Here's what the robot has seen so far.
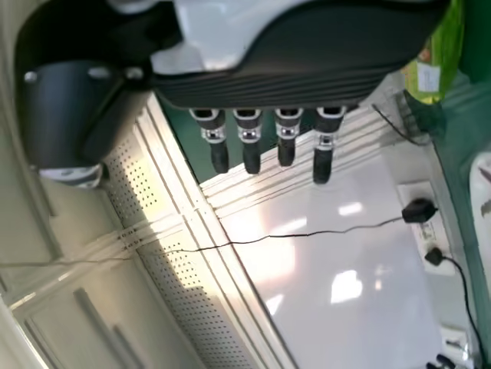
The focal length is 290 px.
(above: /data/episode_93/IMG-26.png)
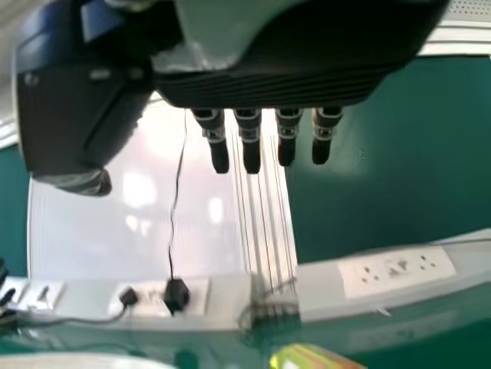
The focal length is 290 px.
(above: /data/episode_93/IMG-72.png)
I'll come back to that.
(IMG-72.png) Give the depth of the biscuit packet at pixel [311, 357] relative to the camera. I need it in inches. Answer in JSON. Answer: {"value_in": 7.4}
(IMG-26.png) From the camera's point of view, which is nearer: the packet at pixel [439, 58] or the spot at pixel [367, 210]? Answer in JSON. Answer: {"value": "packet at pixel [439, 58]"}
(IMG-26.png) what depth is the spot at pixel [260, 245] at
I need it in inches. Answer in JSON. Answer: {"value_in": 30.8}
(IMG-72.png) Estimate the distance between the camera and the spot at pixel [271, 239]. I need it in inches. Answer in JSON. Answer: {"value_in": 24.0}
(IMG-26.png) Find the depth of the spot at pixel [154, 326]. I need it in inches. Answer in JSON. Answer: {"value_in": 34.6}
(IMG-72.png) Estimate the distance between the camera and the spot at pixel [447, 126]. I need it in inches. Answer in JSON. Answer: {"value_in": 23.0}
